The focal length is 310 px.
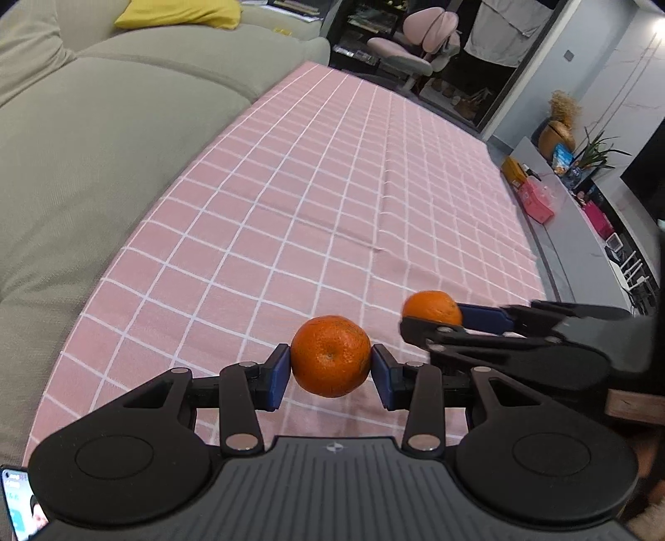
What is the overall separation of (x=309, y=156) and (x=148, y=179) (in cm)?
22.6

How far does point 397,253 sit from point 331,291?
11.0cm

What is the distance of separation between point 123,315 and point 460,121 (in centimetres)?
308.5

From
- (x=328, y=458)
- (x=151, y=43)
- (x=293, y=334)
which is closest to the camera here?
(x=328, y=458)

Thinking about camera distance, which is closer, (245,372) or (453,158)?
(245,372)

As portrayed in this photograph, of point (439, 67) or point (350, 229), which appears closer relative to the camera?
point (350, 229)

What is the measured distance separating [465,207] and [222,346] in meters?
0.47

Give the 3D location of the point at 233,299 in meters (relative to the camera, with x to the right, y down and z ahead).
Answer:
(-0.085, 0.019, 0.253)

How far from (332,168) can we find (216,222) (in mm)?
199

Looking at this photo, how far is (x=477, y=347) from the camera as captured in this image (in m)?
0.13

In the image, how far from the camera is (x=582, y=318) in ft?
0.47

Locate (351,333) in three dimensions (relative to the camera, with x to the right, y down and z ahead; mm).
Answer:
(8, 25, 141)

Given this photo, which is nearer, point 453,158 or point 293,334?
point 293,334

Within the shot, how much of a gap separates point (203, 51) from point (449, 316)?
2.615 ft

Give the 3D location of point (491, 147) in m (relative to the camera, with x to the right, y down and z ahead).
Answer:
(1.425, -1.176, 2.362)

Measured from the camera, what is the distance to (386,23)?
71.80 inches

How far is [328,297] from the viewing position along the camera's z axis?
29.0 cm

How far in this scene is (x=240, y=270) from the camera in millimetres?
272

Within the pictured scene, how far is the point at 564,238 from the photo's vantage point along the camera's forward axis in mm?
1540

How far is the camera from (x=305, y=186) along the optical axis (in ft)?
1.23

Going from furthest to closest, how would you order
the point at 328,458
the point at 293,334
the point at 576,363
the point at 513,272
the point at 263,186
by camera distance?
the point at 513,272
the point at 263,186
the point at 293,334
the point at 576,363
the point at 328,458

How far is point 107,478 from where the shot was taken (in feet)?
0.13

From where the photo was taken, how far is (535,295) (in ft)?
1.44
